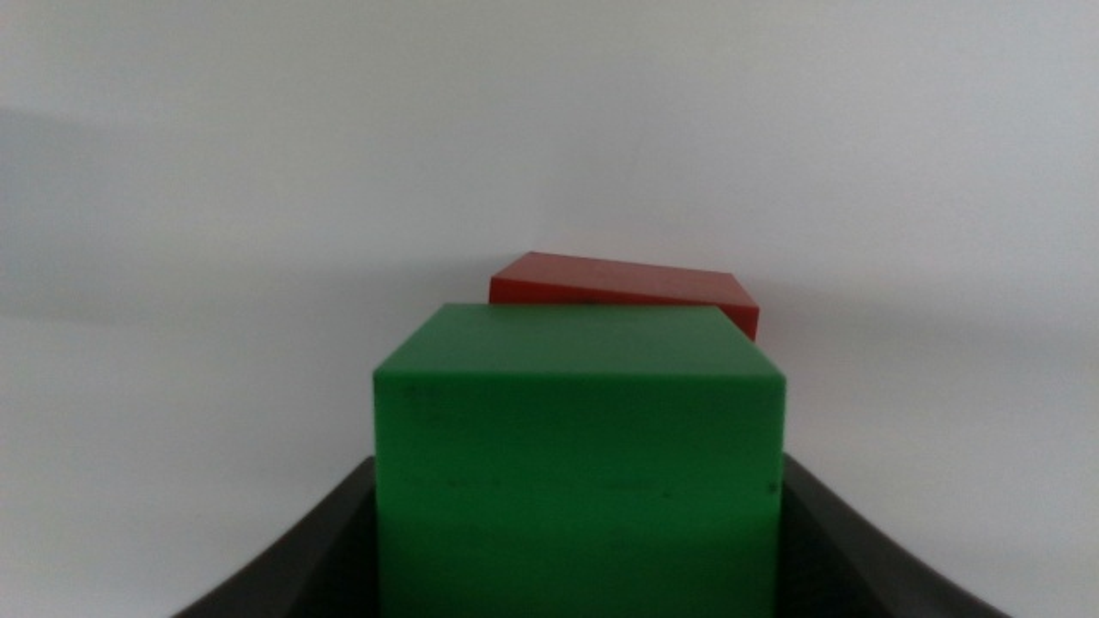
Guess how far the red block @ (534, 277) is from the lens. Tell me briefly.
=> Roughly 0.164 m from the viewpoint.
